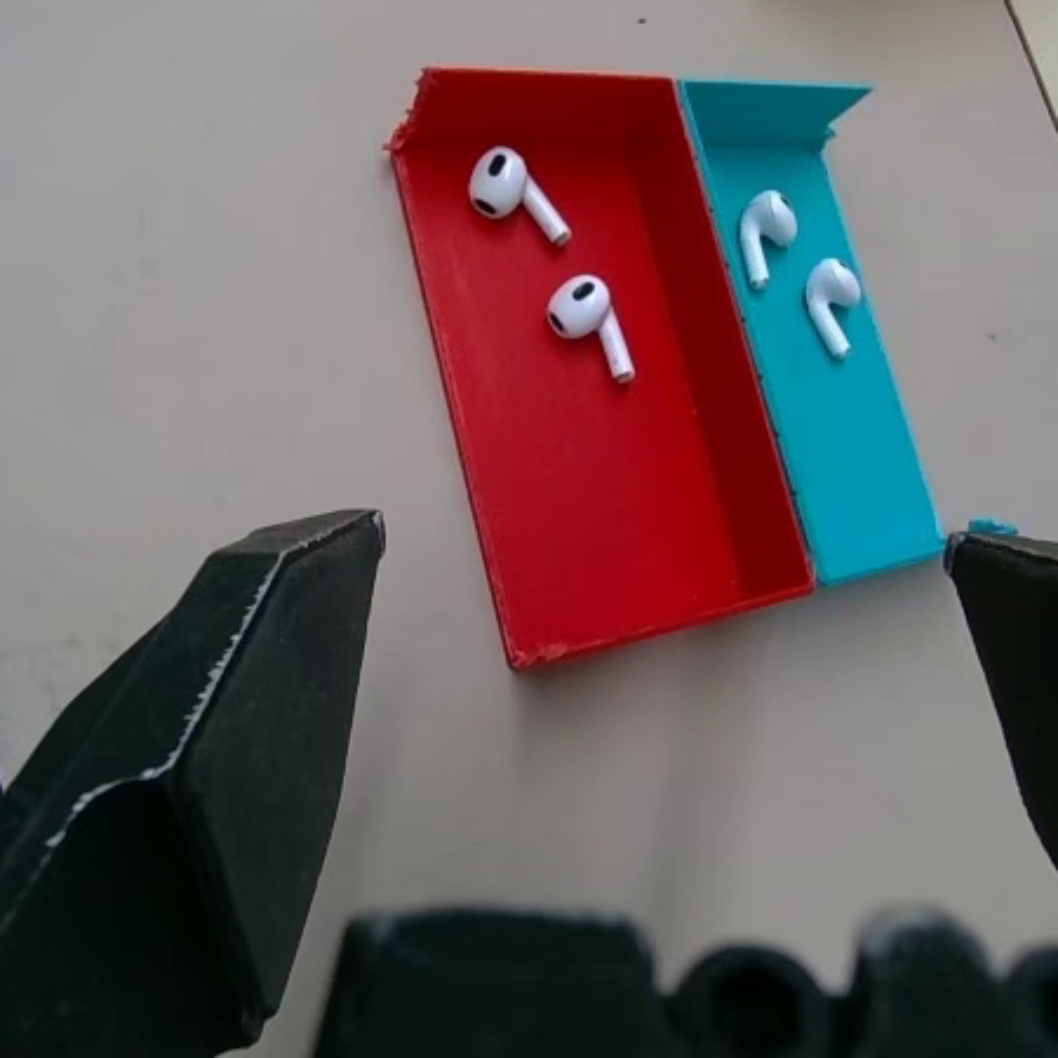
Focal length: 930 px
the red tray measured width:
7.9 centimetres
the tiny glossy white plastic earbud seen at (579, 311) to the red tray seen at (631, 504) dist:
5.3 centimetres
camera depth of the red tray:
24.8 centimetres
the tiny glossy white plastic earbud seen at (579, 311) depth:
24.4 centimetres
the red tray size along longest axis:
14.8 centimetres
